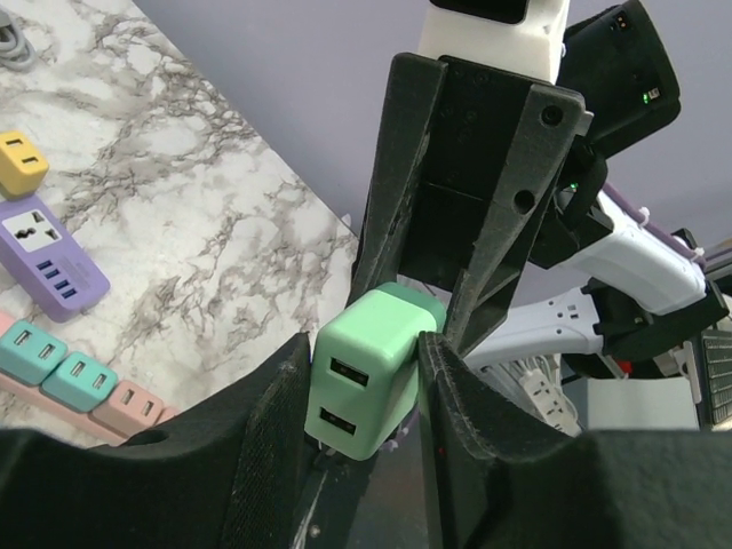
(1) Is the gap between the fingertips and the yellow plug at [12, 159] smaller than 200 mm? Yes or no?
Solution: No
